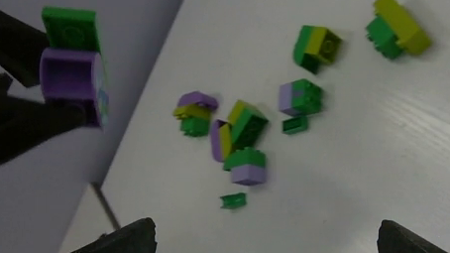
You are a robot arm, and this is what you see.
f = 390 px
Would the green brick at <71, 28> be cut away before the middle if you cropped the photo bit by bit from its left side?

Yes.

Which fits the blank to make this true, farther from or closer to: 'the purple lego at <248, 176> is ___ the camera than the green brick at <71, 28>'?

Farther from.

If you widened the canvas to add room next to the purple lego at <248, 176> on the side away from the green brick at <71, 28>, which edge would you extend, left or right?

Right.

